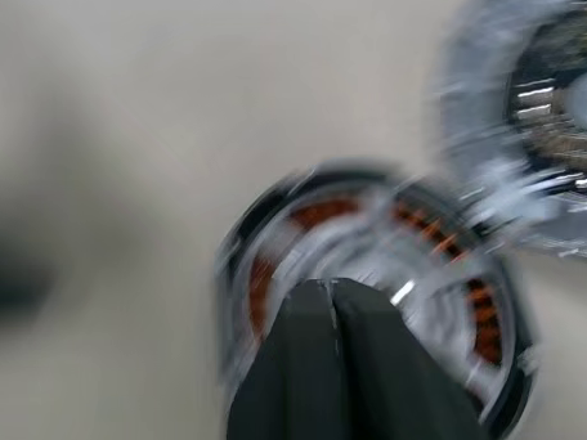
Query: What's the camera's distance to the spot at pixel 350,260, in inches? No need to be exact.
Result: 6 inches.
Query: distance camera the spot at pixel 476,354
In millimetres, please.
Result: Roughly 135 millimetres.
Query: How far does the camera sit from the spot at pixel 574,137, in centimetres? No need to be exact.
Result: Looks like 14 centimetres.
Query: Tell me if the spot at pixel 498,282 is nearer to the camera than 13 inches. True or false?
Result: true
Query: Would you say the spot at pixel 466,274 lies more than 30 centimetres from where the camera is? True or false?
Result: false
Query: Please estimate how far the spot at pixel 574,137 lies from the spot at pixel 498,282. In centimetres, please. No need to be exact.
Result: approx 4 centimetres
